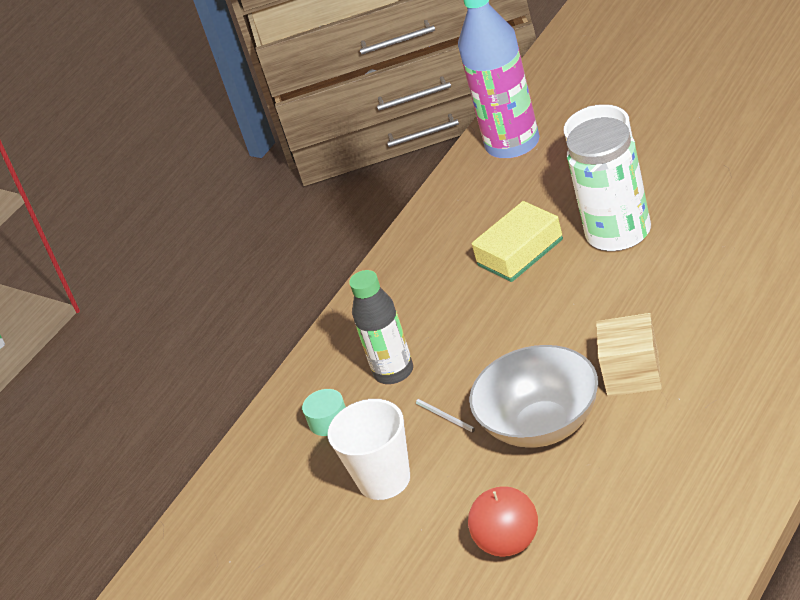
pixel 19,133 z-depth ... 14 feet
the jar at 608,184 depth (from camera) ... 7 feet
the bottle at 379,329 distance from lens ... 7 feet
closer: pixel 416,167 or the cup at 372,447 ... the cup at 372,447
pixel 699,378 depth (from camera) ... 6 feet
